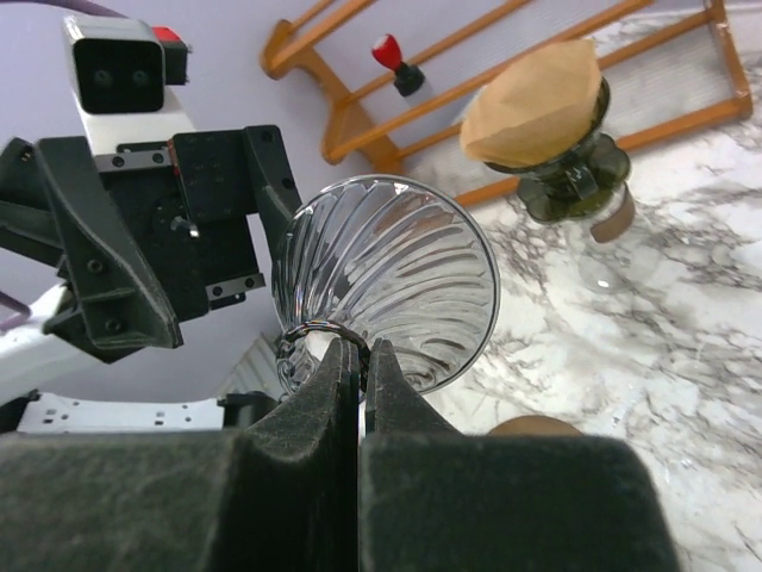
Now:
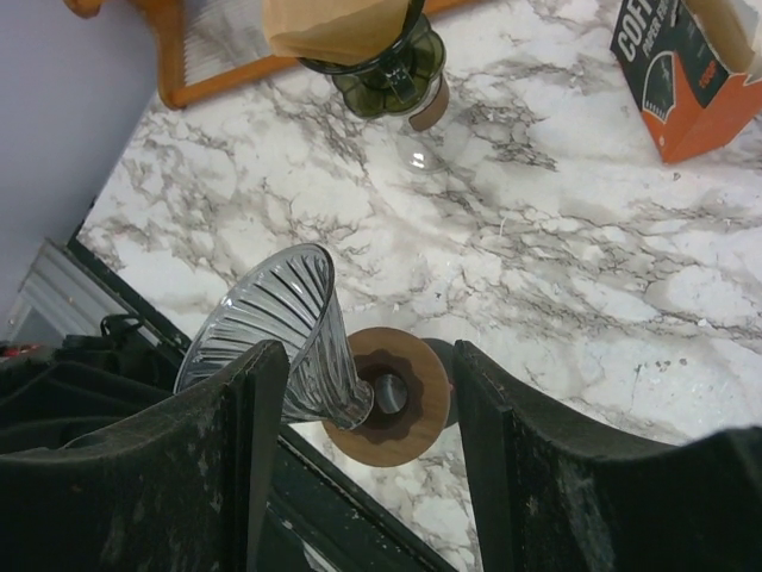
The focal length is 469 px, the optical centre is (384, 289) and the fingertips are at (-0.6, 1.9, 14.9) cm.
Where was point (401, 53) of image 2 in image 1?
[583, 155]
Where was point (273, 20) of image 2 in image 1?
[469, 135]
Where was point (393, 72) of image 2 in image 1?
[574, 170]
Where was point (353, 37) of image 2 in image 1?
[537, 145]
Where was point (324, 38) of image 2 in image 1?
[510, 144]
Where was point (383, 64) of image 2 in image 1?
[565, 164]
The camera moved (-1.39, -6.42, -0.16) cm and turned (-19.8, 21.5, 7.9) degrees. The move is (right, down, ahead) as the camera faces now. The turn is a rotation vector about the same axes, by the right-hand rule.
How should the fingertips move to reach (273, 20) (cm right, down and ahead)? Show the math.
Same point in image 1: (469, 135)
Lens distortion: small
Corrected for the turn = (469, 135) rotated by (19.8, -21.5, -7.9) degrees = (248, -82)
Disparity in y = -82 − 20 = -102 px
Pixels from centre = -82 − 289 = -371 px
Depth = (focal length × move down − pixels from centre × move ahead) ÷ disparity = (469 × (-6.42) − (-371) × (-0.16)) ÷ (-102) = (-3010.98 − 59.36) ÷ (-102) = -3070.34 ÷ (-102) = 30.1 cm
Right of the camera ≈ -7.3 cm
Down from the camera ≈ -17.5 cm
Offset = (right, down, depth) − fingertips = (-7.3, -17.5, 30.1) − (-0.6, 1.9, 14.9) = (-6.7, -19.4, 15.2) cm
Is that point where the fingertips would close? no
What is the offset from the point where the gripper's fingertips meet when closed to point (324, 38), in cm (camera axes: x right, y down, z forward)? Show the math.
Same point in image 1: (510, 144)
Lens distortion: small
Corrected for the turn = (510, 144) rotated by (19.8, -21.5, -7.9) degrees = (299, -66)
Disparity in y = -66 − 38 = -104 px
Pixels from centre = -66 − 289 = -355 px
Depth = (focal length × move down − pixels from centre × move ahead) ÷ disparity = (469 × (-6.42) − (-355) × (-0.16)) ÷ (-104) = (-3010.98 − 56.8) ÷ (-104) = -3067.78 ÷ (-104) = 29.5 cm
Right of the camera = (x − centre x) × depth ÷ focal length = (324 − 384) × 29.5 ÷ 469 = -3.8 cm
Down from the camera = (y − centre y) × depth ÷ focal length = (38 − 289) × 29.5 ÷ 469 = -15.8 cm
Offset = (right, down, depth) − fingertips = (-3.8, -15.8, 29.5) − (-0.6, 1.9, 14.9) = (-3.2, -17.7, 14.6) cm
Is that point where the fingertips would close? no
